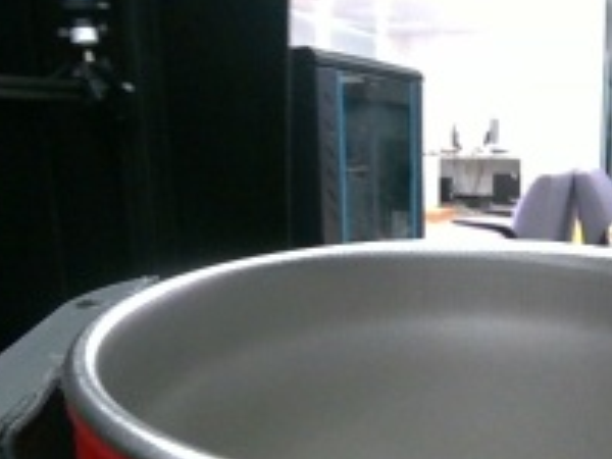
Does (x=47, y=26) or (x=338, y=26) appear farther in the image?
(x=338, y=26)

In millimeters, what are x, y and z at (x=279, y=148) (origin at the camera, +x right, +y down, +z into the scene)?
(-47, -165, 1407)

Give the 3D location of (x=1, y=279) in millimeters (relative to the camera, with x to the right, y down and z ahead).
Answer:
(-567, 99, 1346)

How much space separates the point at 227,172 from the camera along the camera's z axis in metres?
1.48

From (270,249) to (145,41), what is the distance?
507 millimetres

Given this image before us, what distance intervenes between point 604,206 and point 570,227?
0.22 m

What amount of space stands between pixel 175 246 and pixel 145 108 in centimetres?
30.8

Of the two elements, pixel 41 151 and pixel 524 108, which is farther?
pixel 524 108

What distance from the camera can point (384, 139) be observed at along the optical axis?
71.85 inches

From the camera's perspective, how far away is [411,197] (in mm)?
1989

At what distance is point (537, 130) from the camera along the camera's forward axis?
181.30 inches

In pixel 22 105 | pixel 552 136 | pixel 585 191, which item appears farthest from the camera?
pixel 552 136

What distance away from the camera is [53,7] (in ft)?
4.62

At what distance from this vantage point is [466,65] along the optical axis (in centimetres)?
481.5

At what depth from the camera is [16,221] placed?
4.516 feet

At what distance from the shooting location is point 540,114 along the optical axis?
4586 millimetres

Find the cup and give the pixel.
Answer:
(515, 436)

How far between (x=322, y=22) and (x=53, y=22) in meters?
3.91
